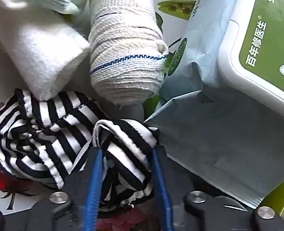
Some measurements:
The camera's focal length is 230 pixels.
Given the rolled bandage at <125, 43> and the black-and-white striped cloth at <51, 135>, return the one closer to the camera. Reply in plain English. The rolled bandage, it seems.
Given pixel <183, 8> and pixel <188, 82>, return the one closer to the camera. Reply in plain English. Pixel <188, 82>, it seems.
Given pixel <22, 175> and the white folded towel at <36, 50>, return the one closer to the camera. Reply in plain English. The white folded towel at <36, 50>, it seems.
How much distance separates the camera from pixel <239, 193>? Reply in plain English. I'd estimate 12.8 cm.
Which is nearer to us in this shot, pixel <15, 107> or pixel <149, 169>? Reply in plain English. The nearer one is pixel <149, 169>.
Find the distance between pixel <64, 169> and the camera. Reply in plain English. The depth is 13.5 cm.
